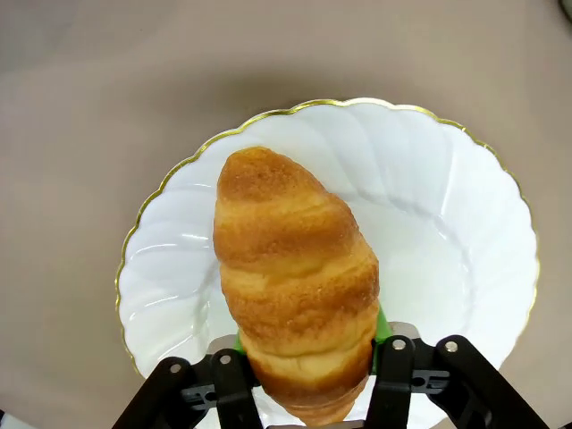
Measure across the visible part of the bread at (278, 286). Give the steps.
Physical size ≈ 5.3 cm
Endpoints: (224, 296), (378, 270)
Size in pixels = √((378 − 224)² + (296 − 270)²) = 156 px
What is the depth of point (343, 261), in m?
0.101
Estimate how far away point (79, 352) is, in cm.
16.8
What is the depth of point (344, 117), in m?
0.112
